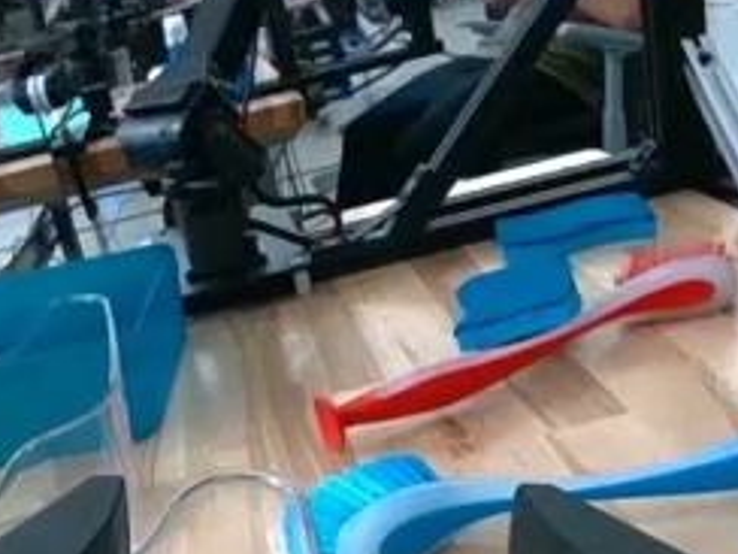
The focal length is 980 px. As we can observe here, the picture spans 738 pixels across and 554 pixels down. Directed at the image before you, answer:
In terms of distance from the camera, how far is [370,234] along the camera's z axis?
79.9cm

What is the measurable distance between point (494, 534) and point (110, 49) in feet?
5.621

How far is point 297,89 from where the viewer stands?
200.7 centimetres

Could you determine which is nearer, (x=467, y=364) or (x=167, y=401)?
(x=467, y=364)

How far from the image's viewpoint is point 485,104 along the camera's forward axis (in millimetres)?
779

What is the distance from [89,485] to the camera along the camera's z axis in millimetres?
100

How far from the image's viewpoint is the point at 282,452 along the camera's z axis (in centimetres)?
52.8

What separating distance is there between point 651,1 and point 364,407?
427 mm

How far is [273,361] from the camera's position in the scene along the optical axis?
0.656 m

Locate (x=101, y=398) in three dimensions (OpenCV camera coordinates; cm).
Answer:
(-16.0, 7.2, 56.5)

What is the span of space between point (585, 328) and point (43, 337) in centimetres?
40.2

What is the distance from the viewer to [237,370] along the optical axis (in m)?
0.656

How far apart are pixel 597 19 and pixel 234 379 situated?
0.437 m

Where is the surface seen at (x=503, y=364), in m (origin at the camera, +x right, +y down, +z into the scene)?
(0.071, 0.049, 0.545)

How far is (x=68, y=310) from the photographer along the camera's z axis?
71.8 centimetres

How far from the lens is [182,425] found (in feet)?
1.922

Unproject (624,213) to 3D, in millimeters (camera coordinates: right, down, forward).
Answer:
(185, -45, 757)

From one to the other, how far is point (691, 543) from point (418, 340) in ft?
0.900

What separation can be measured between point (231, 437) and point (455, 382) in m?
0.133
